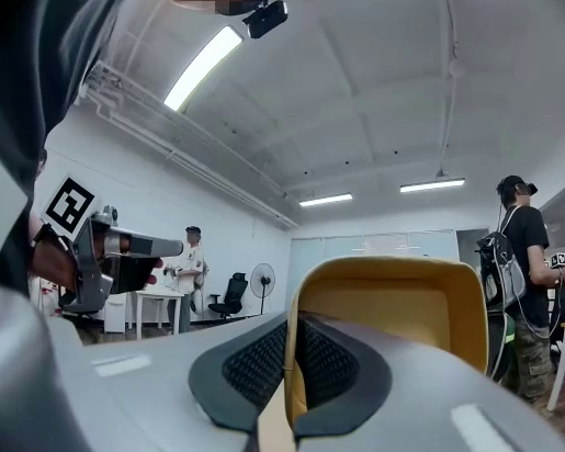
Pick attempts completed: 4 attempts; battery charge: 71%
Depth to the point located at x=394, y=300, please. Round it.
The point located at x=394, y=300 sits about 0.1 m away.
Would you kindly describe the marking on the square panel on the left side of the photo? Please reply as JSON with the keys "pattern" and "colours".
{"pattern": "blocky square fiducial-style marker", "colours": ["black", "white"]}
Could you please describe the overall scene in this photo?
A gripper with dark textured fingertips is holding the edge of a yellow, open-looking object close to the camera. Behind it is a white-walled room with bright ceiling lights, where people wearing caps stand near white tables. A black office chair and a standing fan are also visible towards the back.
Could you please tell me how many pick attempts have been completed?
4 attempts
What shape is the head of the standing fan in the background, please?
Round
